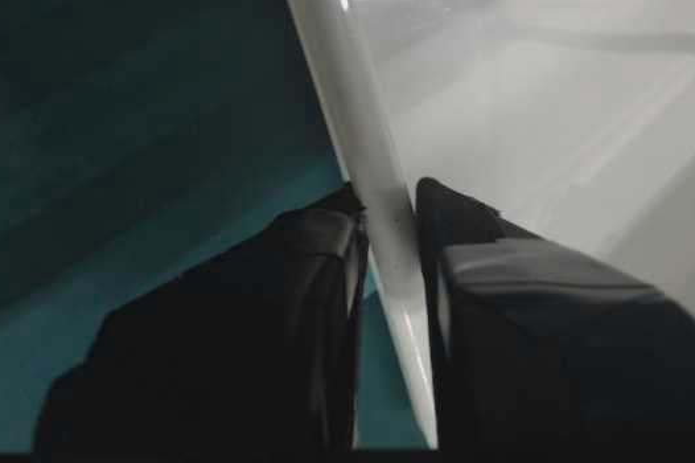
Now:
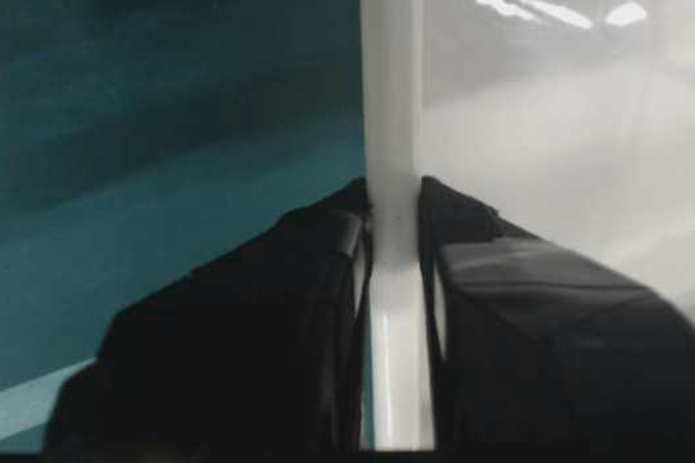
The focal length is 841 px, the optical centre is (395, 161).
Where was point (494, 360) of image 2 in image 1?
on the gripper
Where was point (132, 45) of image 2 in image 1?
[68, 125]
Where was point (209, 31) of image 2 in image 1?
[136, 89]
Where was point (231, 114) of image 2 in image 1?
[181, 165]
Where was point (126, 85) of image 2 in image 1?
[73, 168]
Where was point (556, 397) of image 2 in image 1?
on the gripper
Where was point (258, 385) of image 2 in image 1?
on the gripper
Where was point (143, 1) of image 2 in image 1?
[65, 78]
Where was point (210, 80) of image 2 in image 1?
[151, 137]
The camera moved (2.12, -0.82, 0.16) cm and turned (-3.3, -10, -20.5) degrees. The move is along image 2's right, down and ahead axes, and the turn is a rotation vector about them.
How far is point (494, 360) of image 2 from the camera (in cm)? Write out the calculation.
Match in image 1: it moves with the camera, so can't triangulate
Estimated depth: about 9.7 cm
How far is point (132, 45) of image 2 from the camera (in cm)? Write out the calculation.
Match in image 1: (68, 125)
Lens distortion: small
Without the rotation = (68, 125) rotated by (3.3, 10, 20.5) degrees = (263, -3)
Shift in x = 263 - 132 = 131 px
Pixels from centre = 263 - 395 = -132 px
Depth = (focal length * move right - pixels from centre * move ahead) / shift = (841 * 2.12 - (-132) * 0.16) / 131 = (1782.92 - (-21.12)) / 131 = 1804.04 / 131 = 13.8 cm
